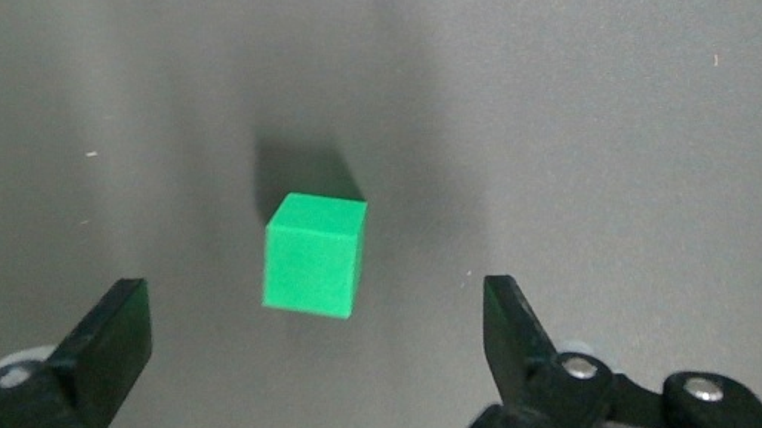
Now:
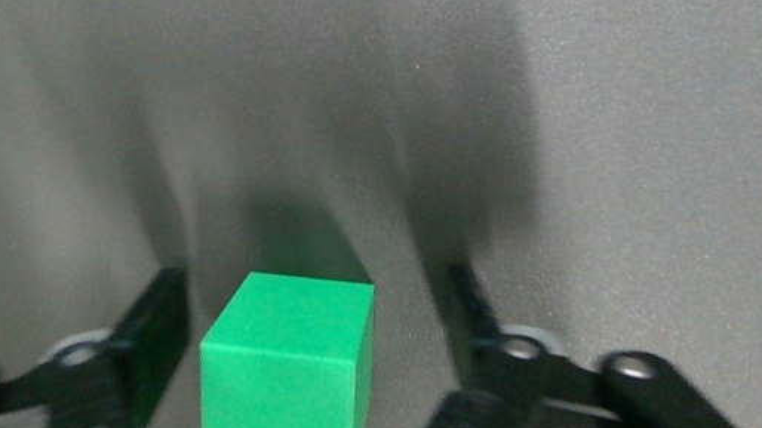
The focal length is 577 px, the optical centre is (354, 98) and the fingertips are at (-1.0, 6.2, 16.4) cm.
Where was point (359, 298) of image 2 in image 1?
[357, 208]
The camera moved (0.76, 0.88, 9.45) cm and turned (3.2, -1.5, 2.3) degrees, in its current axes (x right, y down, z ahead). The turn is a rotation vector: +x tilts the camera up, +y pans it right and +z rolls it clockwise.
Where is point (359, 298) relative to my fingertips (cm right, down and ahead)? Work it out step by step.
In image 1: (357, 208)
Lens distortion: small
Without the rotation = (357, 208) rotated by (-3.2, 1.5, -2.3) degrees = (377, 241)
Shift in y = 241 - 298 = -57 px
Pixels from centre = 241 - 98 = 143 px
Depth = (focal length × move down - pixels from centre × move ahead) / shift = (577 × 0.88 - 143 × 9.45) / (-57) = (507.76 - 1351.35) / (-57) = -843.59 / (-57) = 14.8 cm
Right of the camera = (x - centre x) × depth / focal length = (359 - 354) × 14.8 / 577 = 0.1 cm
Down from the camera = (y - centre y) × depth / focal length = (298 - 98) × 14.8 / 577 = 5.1 cm
Offset = (right, down, depth) - fingertips = (0.1, 5.1, 14.8) - (-1.0, 6.2, 16.4) = (1.1, -1.1, -1.6) cm
Would the fingertips close on that exact spot? maybe
